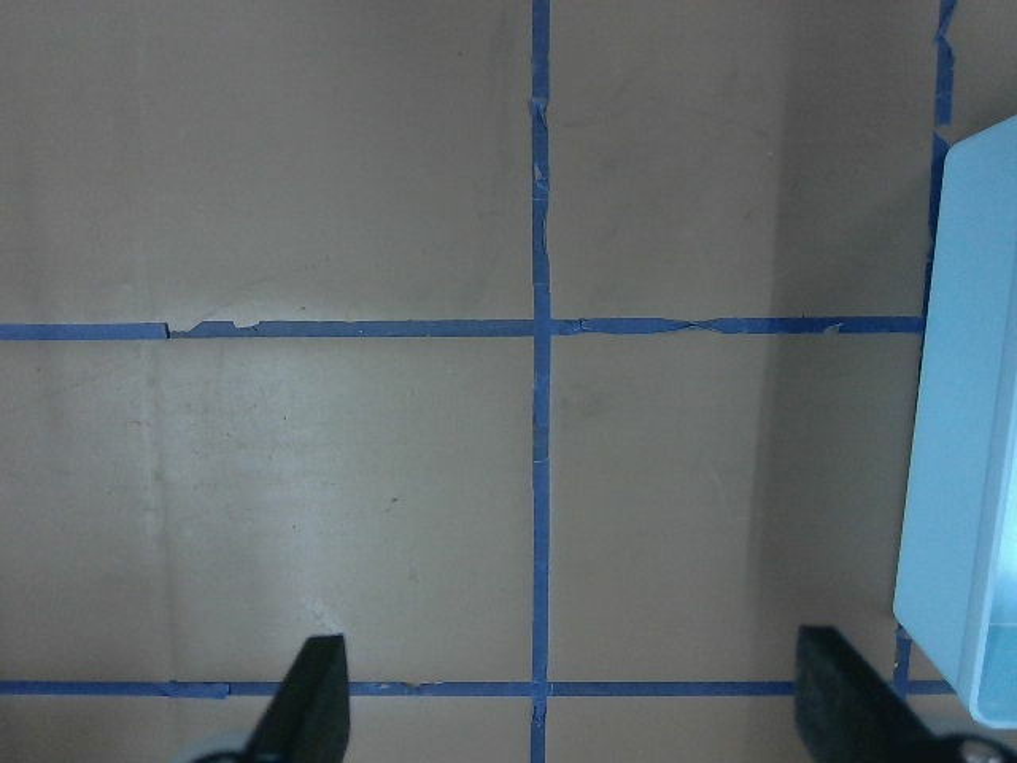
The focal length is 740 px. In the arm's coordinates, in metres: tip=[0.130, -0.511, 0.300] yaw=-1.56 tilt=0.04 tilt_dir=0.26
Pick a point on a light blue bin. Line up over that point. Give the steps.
Light blue bin: at (955, 604)
Spot straight below the gripper: (537, 437)
Error right in the image ≈ 0.221 m
Error up in the image ≈ -0.085 m
Image right, in the arm's axes = (cos(yaw), sin(yaw)) = (cos(-1.56), sin(-1.56)) = (0.011, -1.000)
Image up, in the arm's axes = (-sin(yaw), cos(yaw)) = (1.000, 0.011)
Move = error right * image right + error up * image up = 0.221 * (0.011, -1.000) + (-0.085) * (1.000, 0.011) = (-0.083, -0.222) m
Goal = tip + move = (0.130, -0.511) + (-0.083, -0.222) = (0.047, -0.733) m
Length of the move = sqrt((-0.083)^2 + (-0.222)^2) = 0.237 m
Lined up to begin with (within 0.02 m)? 0.237 >= 0.02, so no
